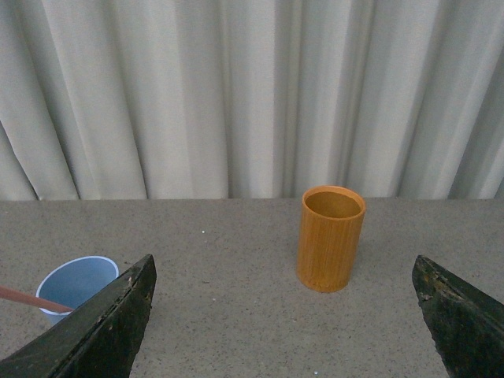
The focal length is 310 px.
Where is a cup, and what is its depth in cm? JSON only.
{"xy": [323, 220], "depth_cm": 37.2}
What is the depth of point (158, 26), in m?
0.491
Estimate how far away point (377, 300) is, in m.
0.424
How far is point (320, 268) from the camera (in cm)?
41.1
